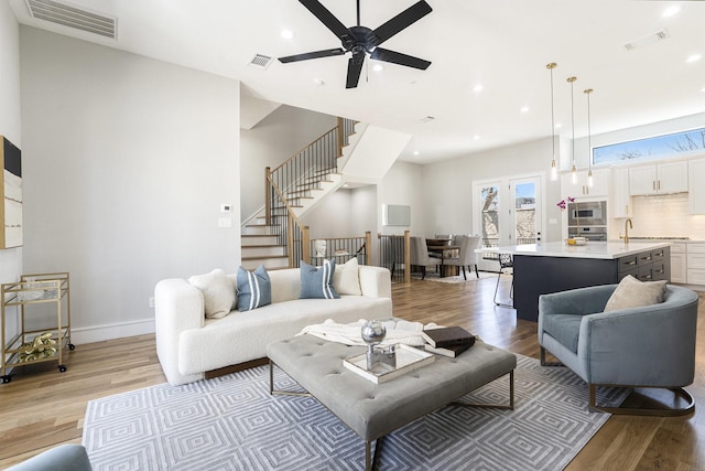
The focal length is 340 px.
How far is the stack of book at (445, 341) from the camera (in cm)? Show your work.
Endpoints: (422, 338), (476, 338)
Actual size ≈ 31.0 cm
Size in pixels = 476 − 422 = 54 px
Distance from the camera = focal length × actual size / size in pixels = 340 × 31.0 / 54 = 195.2 cm
